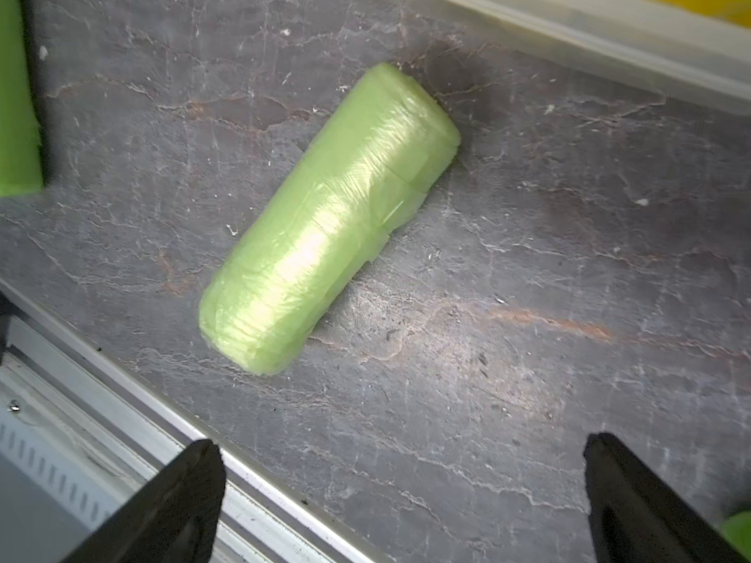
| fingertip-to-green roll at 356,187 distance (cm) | 9.9 |
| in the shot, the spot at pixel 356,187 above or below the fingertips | above |
